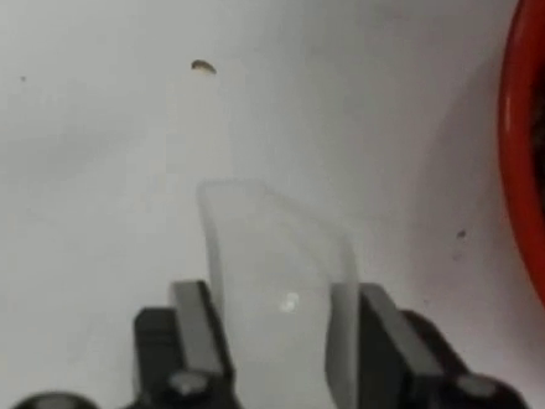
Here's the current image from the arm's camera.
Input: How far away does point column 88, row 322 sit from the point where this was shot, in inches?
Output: About 9.6 inches
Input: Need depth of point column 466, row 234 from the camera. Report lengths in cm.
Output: About 27.1 centimetres
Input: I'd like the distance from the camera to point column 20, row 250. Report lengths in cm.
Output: About 24.1 centimetres
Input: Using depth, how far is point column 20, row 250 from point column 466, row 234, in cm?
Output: About 12.6 centimetres
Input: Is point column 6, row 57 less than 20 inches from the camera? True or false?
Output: True
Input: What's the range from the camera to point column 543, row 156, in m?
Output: About 0.264 metres
